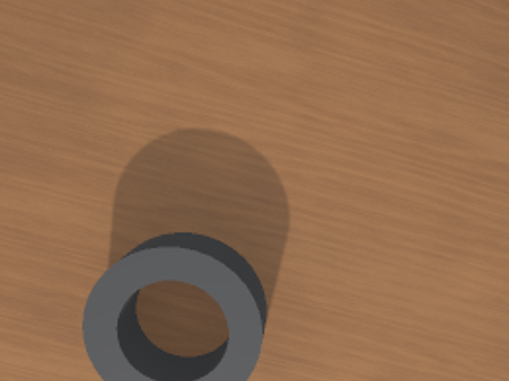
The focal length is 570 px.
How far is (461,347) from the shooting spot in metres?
0.179

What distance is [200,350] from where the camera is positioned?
0.187 meters

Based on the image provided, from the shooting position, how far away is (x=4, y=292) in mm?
190

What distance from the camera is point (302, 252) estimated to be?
179mm

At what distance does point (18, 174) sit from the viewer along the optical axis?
18.4cm

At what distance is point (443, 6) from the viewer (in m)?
0.165
